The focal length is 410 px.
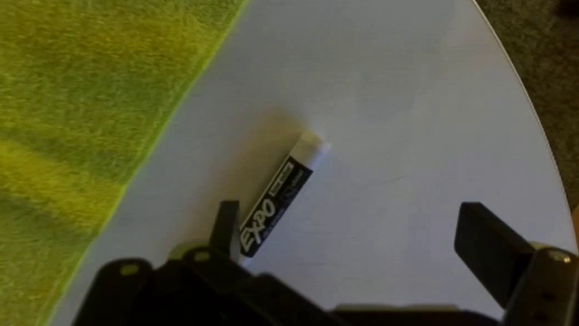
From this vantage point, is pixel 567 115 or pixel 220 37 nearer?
pixel 220 37

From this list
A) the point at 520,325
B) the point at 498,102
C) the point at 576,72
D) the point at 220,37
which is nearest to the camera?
the point at 520,325

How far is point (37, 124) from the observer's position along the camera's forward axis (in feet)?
0.64

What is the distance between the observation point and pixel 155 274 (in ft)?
0.36

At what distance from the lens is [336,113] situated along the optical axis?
242mm

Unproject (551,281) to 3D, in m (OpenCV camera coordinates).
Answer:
(0.062, 0.028, 0.100)

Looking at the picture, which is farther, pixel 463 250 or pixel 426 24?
pixel 426 24

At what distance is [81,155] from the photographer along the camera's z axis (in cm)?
20.7

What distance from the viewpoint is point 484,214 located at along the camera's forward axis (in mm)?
145

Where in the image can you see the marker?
(280,195)

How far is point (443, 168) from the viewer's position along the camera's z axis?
0.27 metres

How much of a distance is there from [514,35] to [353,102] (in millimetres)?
1057

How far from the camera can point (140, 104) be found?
20.8 cm

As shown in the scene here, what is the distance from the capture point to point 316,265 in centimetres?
27.6

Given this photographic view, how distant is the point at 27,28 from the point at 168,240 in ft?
0.43

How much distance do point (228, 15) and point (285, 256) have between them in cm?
15.2

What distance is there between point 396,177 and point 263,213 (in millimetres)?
92

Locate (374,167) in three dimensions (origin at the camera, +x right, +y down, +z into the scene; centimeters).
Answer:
(5.4, 0.3, 26.1)
